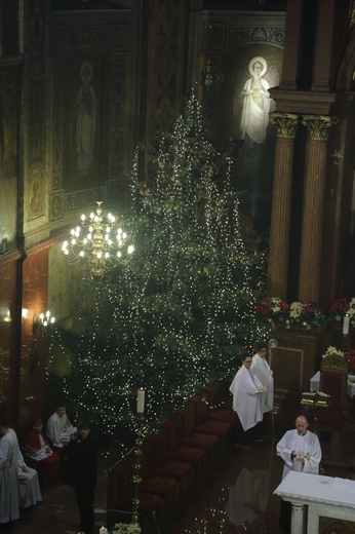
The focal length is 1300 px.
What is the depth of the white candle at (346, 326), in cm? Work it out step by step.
Opposite edges: (347, 313), (345, 335)
True size ~ 37.4 cm
Apparent size = sqrt((347 - 345)**2 + (335 - 313)**2) = 22 px
Distance from the camera = focal length * true size / apparent size = 1300 * 37.4 / 22 = 2210.0 cm
